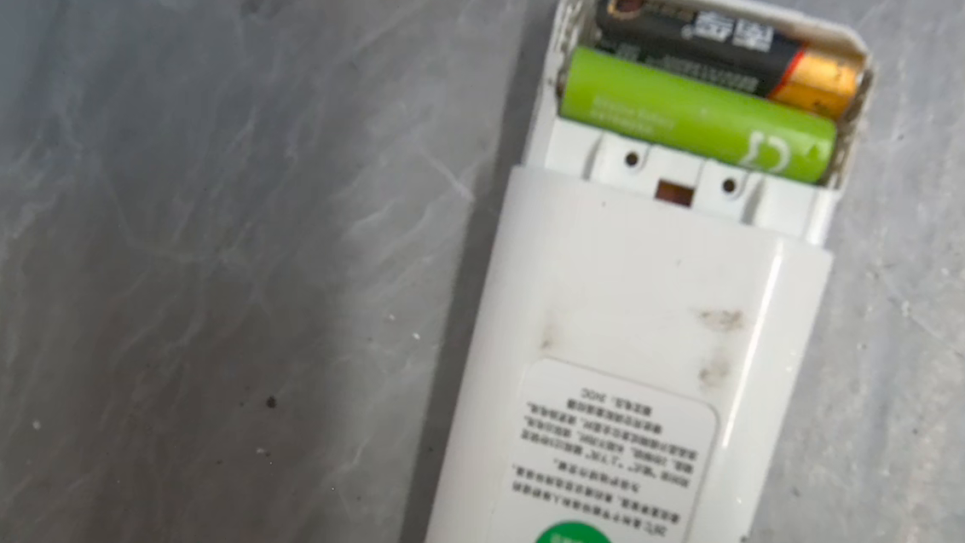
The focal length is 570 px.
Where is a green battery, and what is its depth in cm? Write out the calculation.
Position in the image: (630, 99)
Edges: (566, 80), (830, 157)
Apparent size = √((830 - 566)² + (157 - 80)²) = 275 px
Real size ≈ 4.3 cm
Depth = focal length × real size / apparent size = 570 × 4.3 / 275 = 8.9 cm
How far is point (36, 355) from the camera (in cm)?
12.4
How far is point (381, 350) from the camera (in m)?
0.115
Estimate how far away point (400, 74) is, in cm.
10.9
